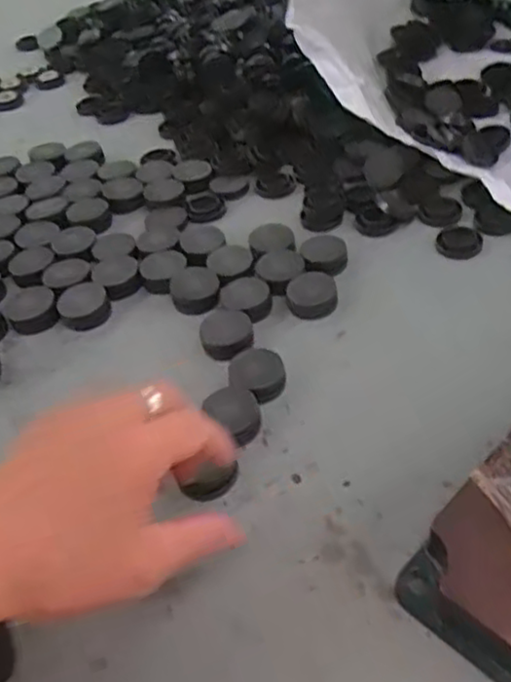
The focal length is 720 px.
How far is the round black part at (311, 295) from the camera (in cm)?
48.2
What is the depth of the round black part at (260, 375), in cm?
42.9
